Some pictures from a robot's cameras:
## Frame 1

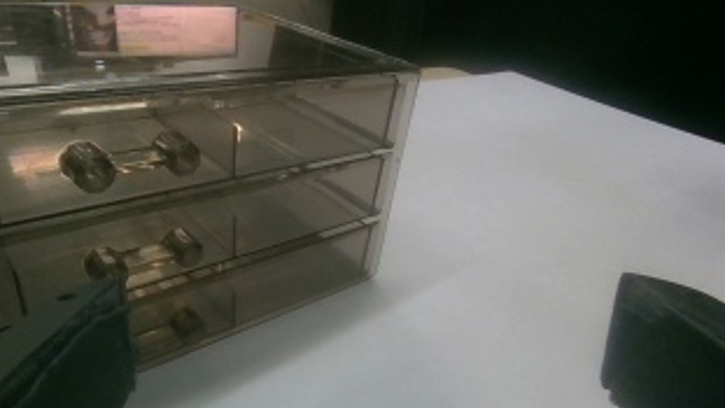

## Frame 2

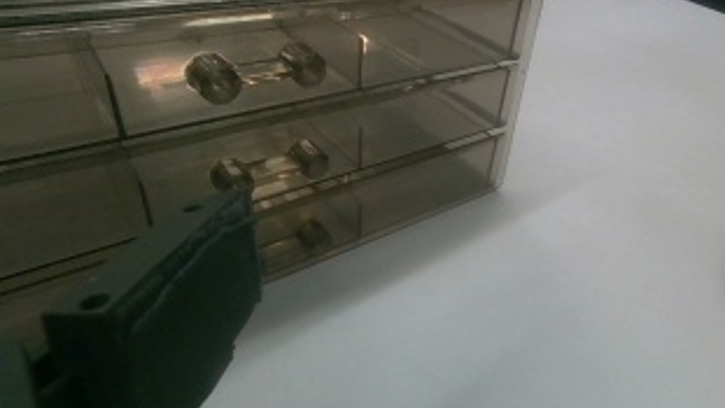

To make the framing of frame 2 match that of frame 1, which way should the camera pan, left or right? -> right
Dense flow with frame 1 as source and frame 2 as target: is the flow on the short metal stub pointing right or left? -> right
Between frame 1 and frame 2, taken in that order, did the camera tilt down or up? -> down
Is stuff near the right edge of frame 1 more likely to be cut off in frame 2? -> yes
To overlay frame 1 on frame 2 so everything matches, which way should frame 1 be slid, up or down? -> up
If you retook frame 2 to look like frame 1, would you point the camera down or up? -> up
